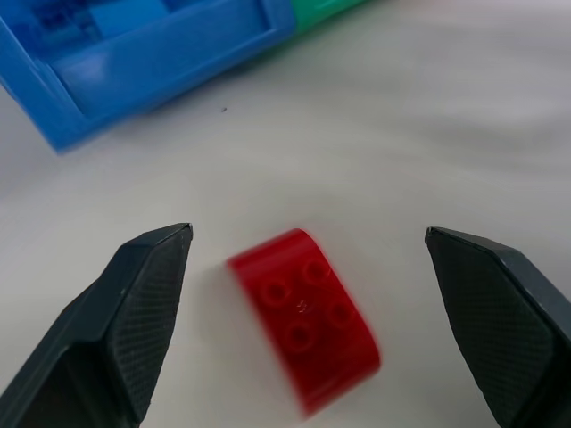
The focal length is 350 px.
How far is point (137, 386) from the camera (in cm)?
6.5
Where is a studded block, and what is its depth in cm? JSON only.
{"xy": [308, 316], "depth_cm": 11.2}
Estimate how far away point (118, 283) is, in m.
0.064
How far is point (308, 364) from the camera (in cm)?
10.5
